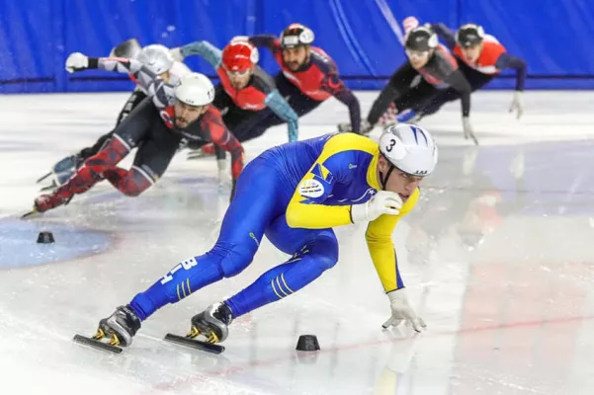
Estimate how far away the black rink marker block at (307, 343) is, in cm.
787.1
